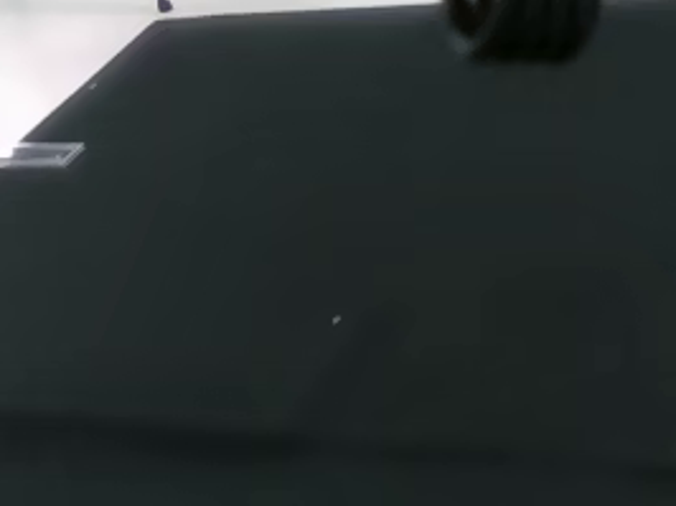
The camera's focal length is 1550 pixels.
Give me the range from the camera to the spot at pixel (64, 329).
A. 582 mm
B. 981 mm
A.

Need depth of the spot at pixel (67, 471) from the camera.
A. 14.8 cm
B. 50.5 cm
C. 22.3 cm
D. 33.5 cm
B.

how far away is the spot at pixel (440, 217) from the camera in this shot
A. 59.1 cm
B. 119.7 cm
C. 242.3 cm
A.

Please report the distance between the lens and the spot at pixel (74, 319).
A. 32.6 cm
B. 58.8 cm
B.

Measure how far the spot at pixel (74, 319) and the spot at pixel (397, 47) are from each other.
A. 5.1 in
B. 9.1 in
B.

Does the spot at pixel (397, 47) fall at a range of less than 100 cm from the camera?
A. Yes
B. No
A.

